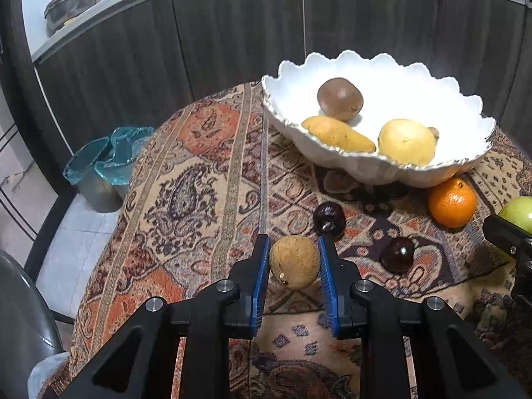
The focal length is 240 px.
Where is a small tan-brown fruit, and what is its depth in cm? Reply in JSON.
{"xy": [294, 261], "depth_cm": 9.9}
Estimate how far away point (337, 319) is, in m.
0.07
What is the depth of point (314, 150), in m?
0.19
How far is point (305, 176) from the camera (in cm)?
24.1
